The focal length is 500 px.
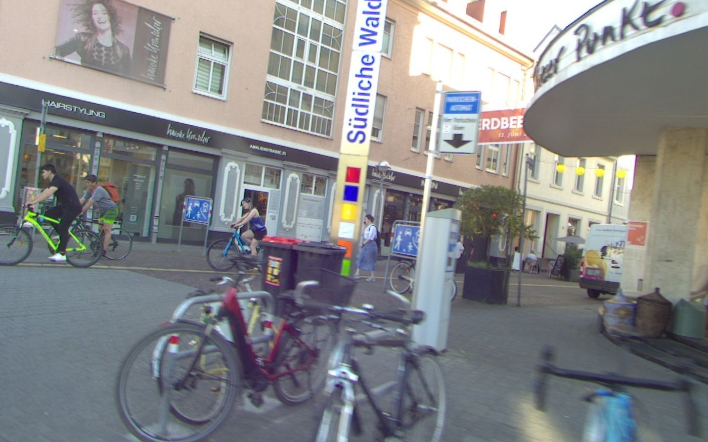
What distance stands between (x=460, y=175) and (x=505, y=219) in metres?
13.4

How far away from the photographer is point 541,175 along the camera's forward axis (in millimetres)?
28758

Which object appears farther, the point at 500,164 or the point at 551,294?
the point at 500,164

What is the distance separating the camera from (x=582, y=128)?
9265 millimetres

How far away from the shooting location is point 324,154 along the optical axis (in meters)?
19.2

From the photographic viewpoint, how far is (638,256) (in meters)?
10.8

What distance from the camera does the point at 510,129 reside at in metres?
18.0

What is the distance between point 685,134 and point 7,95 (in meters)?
15.2

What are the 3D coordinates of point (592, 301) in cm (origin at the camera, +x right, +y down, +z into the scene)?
(738, 240, 1545)

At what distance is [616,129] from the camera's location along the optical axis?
898cm

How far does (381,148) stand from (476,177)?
648 cm

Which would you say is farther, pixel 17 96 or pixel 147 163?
pixel 147 163

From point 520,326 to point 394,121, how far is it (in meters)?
13.9

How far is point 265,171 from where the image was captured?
1787 centimetres

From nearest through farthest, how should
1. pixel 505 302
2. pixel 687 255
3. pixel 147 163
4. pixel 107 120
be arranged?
pixel 687 255 < pixel 505 302 < pixel 107 120 < pixel 147 163

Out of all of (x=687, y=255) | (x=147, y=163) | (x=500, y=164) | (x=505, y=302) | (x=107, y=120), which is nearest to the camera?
(x=687, y=255)

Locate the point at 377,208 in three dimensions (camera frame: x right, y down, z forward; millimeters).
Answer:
(967, -499, 21026)

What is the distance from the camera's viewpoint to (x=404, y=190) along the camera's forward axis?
867 inches

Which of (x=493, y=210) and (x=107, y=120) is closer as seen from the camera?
(x=493, y=210)

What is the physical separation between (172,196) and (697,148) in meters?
13.9

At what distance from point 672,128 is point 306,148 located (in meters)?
12.6

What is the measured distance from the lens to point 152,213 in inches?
620

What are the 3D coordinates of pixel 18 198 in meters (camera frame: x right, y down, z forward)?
(-9.09, -0.58, 13.55)
